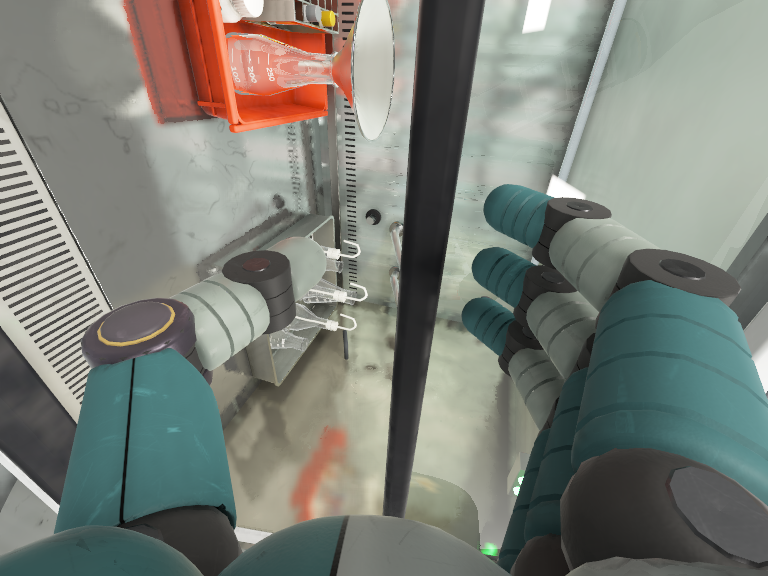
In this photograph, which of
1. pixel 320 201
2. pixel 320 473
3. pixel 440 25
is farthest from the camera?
pixel 320 201

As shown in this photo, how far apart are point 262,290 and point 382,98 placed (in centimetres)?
52.4

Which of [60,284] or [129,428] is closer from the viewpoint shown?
[129,428]

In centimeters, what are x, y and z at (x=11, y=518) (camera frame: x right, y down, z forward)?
(-107.1, 66.3, 97.3)

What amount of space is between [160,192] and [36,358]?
0.243m

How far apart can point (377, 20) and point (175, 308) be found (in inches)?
21.20

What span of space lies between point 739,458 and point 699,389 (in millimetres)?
13

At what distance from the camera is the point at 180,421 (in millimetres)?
94

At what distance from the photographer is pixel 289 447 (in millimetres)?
690

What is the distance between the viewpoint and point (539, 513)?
8.6cm

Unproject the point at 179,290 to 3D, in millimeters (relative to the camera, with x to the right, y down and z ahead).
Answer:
(-323, 4, 534)

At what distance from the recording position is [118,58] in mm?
387

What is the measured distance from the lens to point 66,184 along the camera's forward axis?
0.363 metres

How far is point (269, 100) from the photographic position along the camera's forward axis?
64.5 cm

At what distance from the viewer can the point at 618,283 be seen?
110 millimetres

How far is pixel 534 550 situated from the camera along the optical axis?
0.079 metres

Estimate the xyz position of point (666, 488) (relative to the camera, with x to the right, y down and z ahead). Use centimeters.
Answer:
(4.1, 2.9, 4.9)

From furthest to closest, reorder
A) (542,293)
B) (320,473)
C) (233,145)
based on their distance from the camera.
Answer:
(320,473) → (233,145) → (542,293)

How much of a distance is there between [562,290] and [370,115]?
493 mm

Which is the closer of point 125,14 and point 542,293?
point 542,293

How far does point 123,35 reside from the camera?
1.271 feet

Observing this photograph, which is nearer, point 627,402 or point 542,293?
point 627,402
